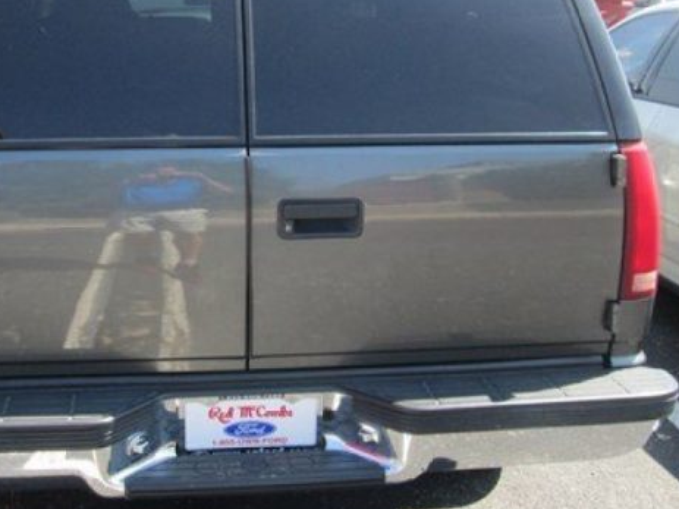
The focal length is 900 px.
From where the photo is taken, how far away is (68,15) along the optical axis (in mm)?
2330

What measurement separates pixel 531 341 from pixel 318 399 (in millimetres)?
605

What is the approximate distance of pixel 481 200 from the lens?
2.35 meters

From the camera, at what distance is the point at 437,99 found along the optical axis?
2390mm

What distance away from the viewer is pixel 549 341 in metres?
2.54

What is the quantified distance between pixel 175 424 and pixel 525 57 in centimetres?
136

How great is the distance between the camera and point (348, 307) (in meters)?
2.38

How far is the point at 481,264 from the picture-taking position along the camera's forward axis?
2407mm

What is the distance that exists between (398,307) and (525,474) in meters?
1.34

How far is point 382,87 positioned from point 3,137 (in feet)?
3.23

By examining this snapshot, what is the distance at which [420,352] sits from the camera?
248 cm

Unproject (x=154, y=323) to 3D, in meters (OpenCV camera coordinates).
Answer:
(-0.48, 0.18, 2.30)

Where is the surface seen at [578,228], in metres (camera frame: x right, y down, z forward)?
(0.62, -0.07, 2.43)

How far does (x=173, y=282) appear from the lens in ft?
7.41

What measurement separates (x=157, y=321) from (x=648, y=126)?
327cm

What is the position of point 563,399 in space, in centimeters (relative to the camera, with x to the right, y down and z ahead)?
(58, 37, 243)

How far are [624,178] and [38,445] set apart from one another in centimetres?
164

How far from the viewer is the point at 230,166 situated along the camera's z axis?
2.23 m
